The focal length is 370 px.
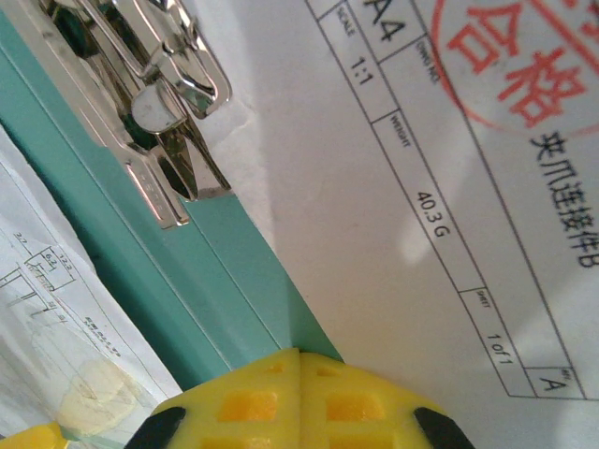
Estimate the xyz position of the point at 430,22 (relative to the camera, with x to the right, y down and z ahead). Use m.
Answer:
(0.016, -0.025, 0.044)

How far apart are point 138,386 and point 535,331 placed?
141mm

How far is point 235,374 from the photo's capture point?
0.077 meters

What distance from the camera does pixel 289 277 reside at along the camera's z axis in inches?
3.09

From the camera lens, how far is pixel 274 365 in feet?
0.268

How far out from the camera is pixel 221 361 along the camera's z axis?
0.369 feet

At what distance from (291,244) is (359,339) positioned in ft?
0.081

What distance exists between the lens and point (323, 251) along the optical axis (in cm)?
6.9

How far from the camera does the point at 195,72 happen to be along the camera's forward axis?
6.1 centimetres

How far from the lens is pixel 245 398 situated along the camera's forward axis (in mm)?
71

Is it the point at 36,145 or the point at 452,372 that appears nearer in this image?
the point at 452,372

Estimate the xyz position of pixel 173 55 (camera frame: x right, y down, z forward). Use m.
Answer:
(-0.021, -0.028, 0.060)

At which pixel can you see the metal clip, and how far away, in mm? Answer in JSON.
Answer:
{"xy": [154, 98], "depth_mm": 65}

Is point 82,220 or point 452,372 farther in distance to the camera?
point 82,220

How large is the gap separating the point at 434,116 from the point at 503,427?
0.062m

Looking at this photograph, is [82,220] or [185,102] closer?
[185,102]

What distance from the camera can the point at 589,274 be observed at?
5.0cm

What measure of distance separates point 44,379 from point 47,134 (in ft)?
0.590
